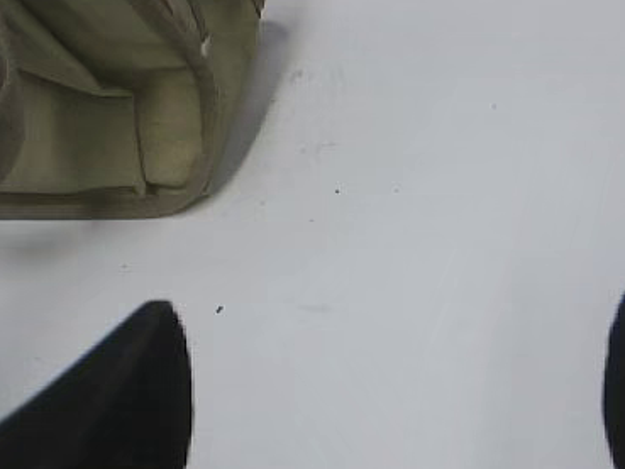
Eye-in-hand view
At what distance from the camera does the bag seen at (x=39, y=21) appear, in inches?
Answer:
13.8
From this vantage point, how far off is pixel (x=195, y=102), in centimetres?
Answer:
39.7
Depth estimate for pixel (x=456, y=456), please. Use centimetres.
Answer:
32.4
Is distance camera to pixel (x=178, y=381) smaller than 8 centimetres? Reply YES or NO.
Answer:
NO.
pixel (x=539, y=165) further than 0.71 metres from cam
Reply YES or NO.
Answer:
NO.
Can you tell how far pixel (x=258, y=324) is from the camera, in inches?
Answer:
14.8
